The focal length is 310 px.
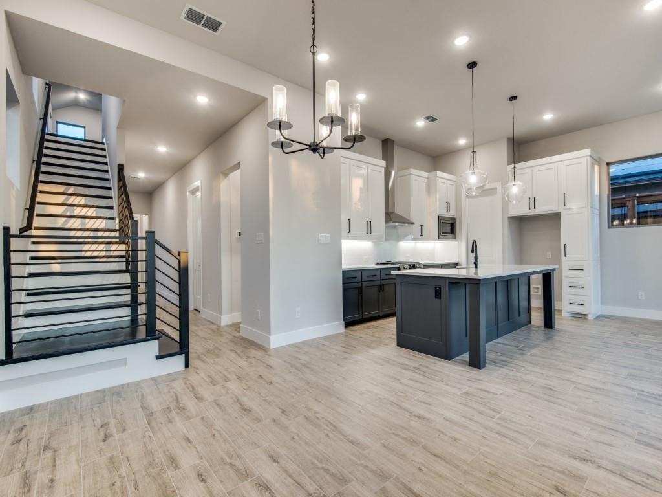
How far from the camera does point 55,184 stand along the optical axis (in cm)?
514

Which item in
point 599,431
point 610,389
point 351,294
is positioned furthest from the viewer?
point 351,294

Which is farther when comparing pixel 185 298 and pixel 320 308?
pixel 320 308

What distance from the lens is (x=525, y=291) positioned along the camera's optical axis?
476cm

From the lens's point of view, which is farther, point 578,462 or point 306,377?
point 306,377

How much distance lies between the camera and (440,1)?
2826 mm

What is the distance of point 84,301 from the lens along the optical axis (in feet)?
13.0

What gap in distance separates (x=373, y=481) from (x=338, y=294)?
2993 millimetres

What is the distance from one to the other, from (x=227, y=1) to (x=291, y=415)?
3.49 metres

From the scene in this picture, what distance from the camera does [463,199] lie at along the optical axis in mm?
6844

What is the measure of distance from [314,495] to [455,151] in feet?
23.6

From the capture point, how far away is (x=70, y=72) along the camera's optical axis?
3.34 m

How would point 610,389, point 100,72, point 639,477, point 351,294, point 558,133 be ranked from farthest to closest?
point 558,133
point 351,294
point 100,72
point 610,389
point 639,477

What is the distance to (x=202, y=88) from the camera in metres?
3.68

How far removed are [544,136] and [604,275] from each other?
2834mm

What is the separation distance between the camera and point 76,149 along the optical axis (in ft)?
21.1

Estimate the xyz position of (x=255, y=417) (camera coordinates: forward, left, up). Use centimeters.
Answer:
(225, 54, -121)

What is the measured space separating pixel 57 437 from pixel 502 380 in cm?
340

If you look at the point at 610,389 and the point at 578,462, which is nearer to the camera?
the point at 578,462

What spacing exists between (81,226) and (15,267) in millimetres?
1913

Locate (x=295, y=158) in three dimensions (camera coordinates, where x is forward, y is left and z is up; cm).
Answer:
(414, 47, 119)

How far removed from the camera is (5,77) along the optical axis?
2.48m

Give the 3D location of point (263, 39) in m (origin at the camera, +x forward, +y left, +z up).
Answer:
(3.29, 0.71, 2.20)
